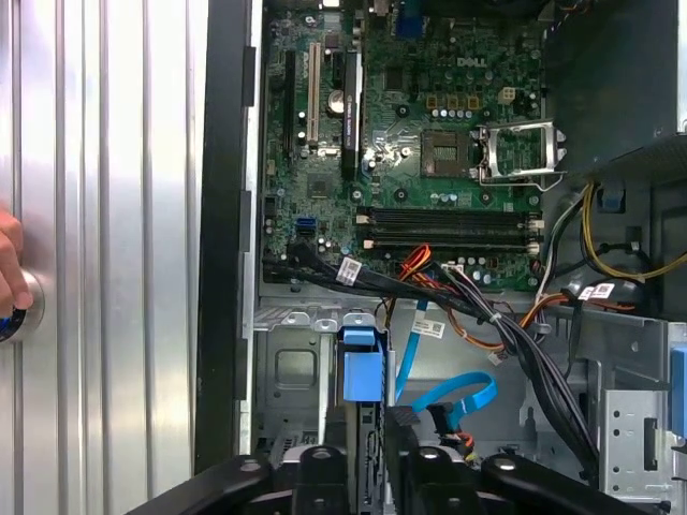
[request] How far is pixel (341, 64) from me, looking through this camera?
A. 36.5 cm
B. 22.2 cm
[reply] A. 36.5 cm
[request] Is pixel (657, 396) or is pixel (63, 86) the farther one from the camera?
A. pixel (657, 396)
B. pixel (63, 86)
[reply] B. pixel (63, 86)
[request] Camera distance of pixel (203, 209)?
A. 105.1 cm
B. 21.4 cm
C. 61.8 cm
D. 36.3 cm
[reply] B. 21.4 cm
